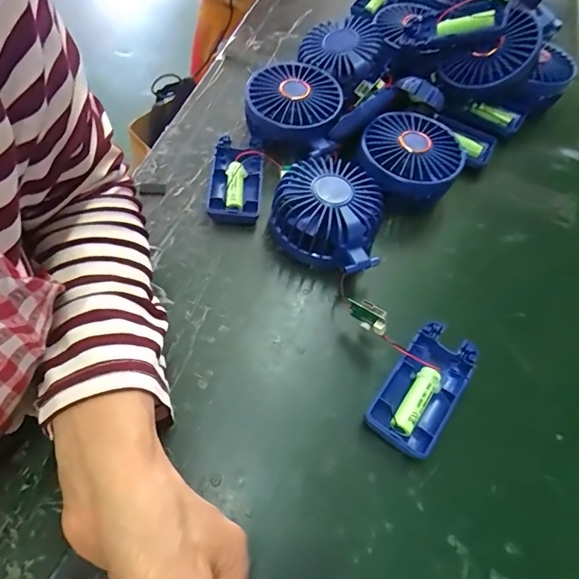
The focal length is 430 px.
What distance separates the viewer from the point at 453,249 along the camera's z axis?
0.403 m

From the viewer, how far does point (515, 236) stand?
0.403m

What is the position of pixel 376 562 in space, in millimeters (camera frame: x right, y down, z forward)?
(50, 159, 253)

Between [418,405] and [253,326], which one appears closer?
[418,405]

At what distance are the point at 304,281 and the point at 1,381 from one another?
22.0cm

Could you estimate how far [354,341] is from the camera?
331 millimetres

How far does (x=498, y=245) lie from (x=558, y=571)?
24.7 centimetres

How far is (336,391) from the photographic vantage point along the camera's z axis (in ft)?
1.006

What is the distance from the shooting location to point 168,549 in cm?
17.4

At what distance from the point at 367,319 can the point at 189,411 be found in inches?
5.37

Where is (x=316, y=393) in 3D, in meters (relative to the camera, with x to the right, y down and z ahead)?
(0.018, 0.073, 0.304)

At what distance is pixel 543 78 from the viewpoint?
17.99 inches

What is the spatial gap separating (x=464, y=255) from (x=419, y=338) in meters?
0.119

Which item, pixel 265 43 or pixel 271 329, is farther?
pixel 265 43

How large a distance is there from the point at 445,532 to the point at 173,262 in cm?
26.2

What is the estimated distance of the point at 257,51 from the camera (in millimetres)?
501

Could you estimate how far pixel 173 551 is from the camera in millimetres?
174

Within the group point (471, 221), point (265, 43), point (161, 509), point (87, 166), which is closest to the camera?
point (161, 509)

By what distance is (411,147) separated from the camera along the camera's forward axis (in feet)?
1.244

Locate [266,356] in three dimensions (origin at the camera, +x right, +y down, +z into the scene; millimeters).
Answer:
(-17, 49, 314)

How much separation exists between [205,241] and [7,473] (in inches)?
8.32

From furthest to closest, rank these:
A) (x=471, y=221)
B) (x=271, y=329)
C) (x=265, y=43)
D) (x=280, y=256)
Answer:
(x=265, y=43), (x=471, y=221), (x=280, y=256), (x=271, y=329)

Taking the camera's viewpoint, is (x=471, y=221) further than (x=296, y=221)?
Yes
